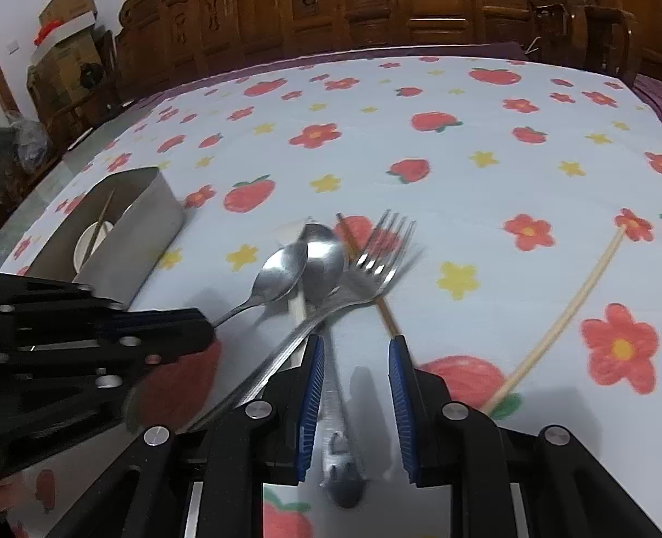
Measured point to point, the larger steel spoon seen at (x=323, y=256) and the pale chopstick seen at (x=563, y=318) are 14 cm apart.
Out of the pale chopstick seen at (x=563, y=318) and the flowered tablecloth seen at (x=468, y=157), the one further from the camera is the flowered tablecloth.
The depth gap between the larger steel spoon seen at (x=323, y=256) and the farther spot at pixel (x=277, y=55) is 97 cm.
